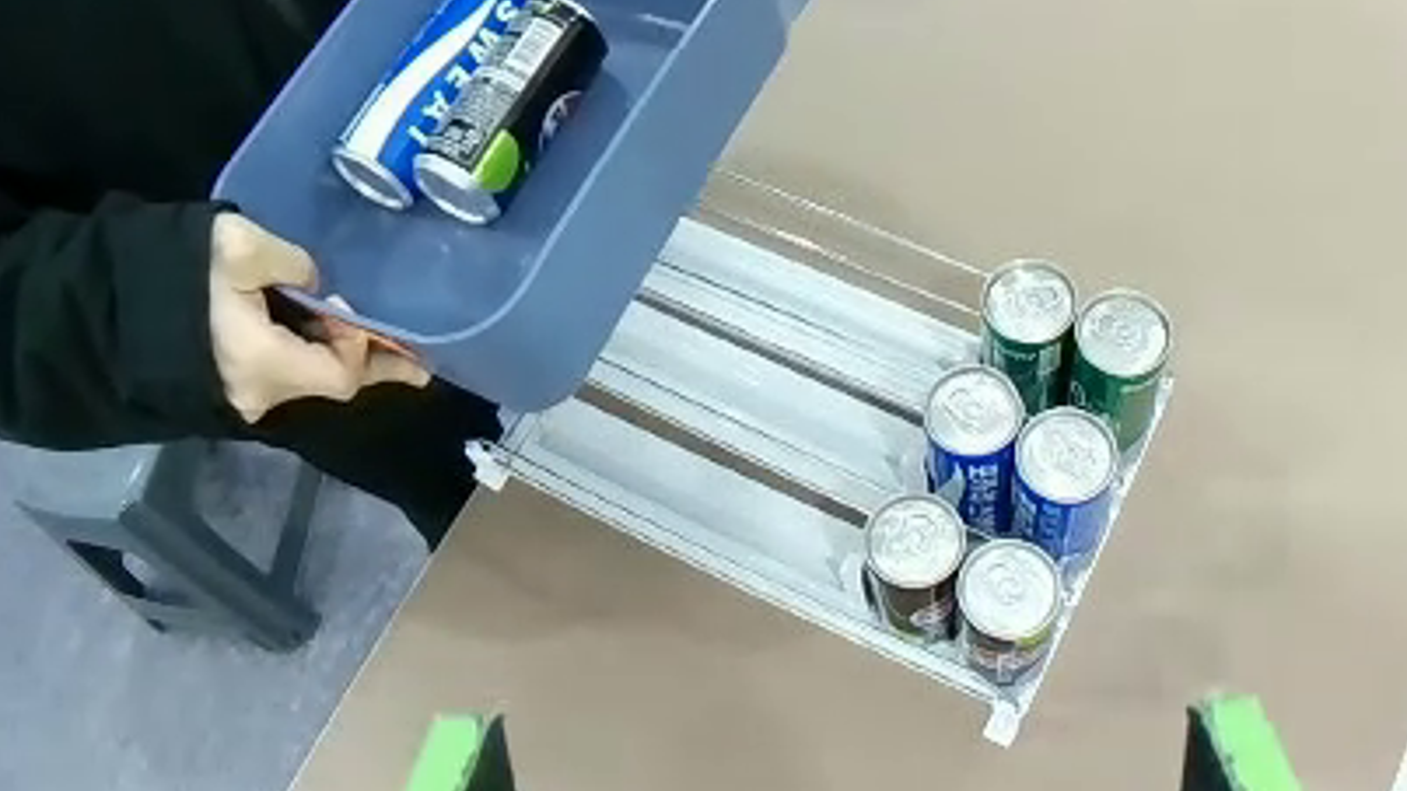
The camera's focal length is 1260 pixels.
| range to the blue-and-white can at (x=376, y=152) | 586 mm |
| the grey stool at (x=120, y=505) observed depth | 1334 mm |
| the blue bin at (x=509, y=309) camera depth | 519 mm |
